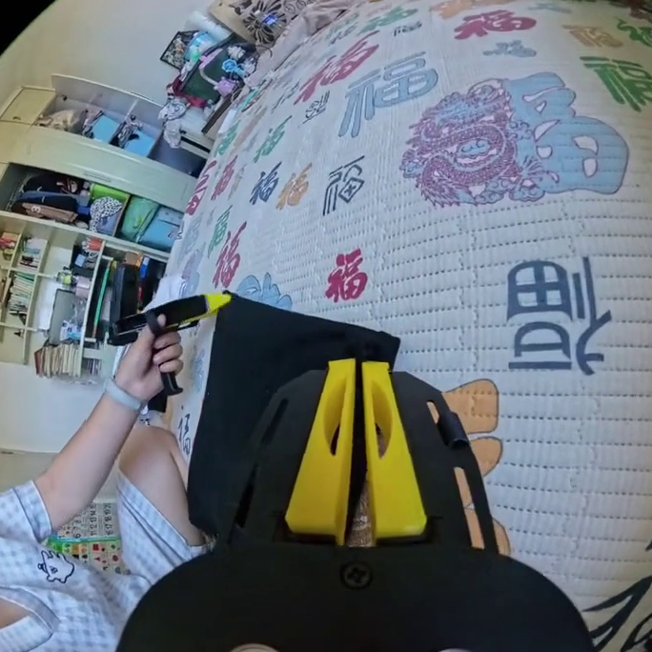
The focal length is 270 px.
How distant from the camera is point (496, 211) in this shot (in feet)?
0.51

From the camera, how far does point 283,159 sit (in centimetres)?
40.0

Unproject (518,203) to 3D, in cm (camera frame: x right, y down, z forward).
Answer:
(12.6, -8.9, 14.4)

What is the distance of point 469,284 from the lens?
0.16 m

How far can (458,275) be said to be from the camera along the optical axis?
165 millimetres

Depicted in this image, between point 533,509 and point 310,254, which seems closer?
point 533,509

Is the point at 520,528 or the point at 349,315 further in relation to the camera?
the point at 349,315

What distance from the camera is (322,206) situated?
288mm

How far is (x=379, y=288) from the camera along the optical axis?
209mm

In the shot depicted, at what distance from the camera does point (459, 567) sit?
1.36 inches

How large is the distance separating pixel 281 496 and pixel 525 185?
0.730ft

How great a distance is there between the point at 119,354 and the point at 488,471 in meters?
0.91

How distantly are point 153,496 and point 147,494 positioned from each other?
0.01 meters

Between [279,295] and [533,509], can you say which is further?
[279,295]

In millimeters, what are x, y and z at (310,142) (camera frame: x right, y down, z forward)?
(-29, -274, 355)

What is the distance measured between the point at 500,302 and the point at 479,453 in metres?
0.09

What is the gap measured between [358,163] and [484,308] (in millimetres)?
209

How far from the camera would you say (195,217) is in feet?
2.55

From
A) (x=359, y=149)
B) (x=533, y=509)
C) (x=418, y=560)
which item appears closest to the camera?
(x=418, y=560)

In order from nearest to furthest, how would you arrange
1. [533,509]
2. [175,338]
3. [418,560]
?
[418,560] < [533,509] < [175,338]

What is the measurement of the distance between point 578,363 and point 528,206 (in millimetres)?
107

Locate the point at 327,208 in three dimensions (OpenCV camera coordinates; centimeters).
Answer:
(0.0, -12.8, 28.1)

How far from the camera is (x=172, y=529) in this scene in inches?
15.65
